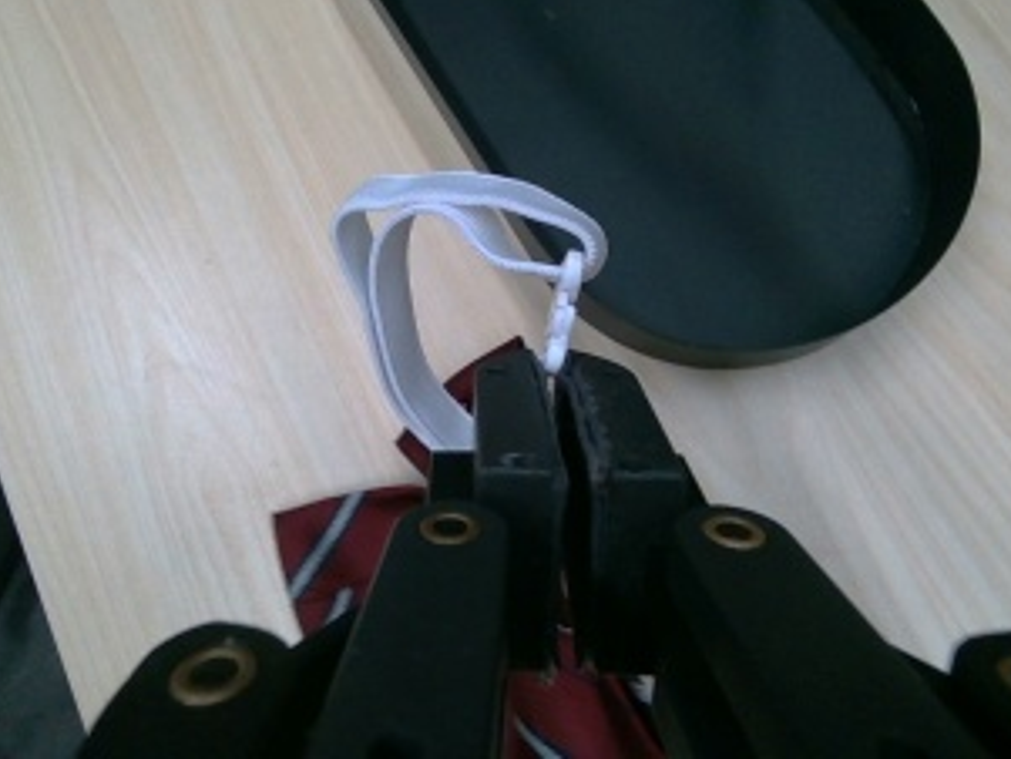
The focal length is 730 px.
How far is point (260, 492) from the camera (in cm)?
25.7
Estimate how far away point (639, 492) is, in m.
0.074
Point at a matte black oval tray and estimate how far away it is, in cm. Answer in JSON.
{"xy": [720, 92], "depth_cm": 27.6}
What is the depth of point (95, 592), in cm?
25.3
